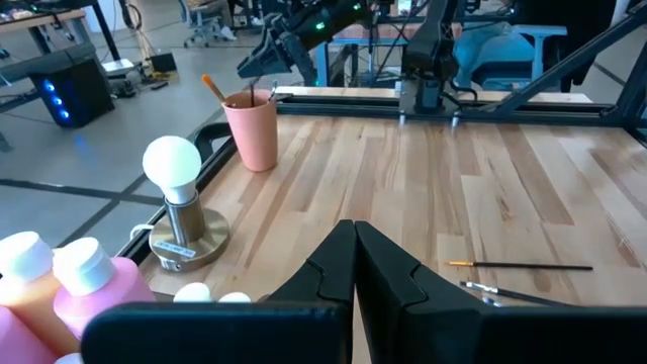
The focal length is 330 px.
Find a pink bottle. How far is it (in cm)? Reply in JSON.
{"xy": [102, 281], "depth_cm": 20.2}
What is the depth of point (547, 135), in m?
0.620
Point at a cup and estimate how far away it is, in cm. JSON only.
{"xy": [253, 120], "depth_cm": 50.4}
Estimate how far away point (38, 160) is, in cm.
240.7
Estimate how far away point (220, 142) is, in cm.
64.3
